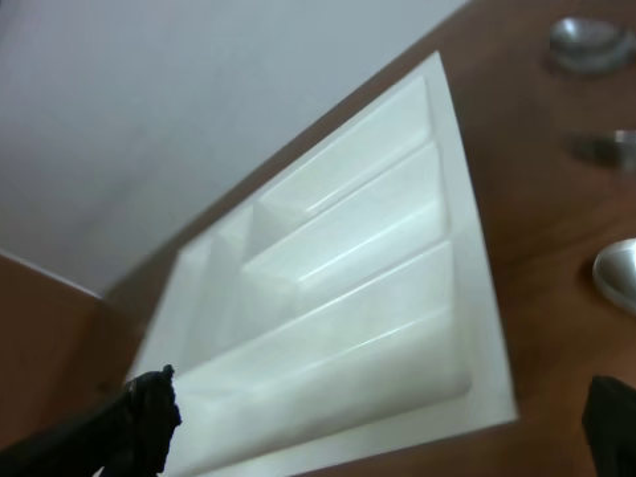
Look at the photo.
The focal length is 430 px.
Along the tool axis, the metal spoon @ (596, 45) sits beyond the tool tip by 29.5 centimeters.
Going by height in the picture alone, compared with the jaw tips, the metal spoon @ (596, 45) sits higher.
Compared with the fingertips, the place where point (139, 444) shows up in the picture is lower.
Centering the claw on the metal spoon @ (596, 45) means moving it 17.1 centimeters to the right and 6.9 centimeters up.
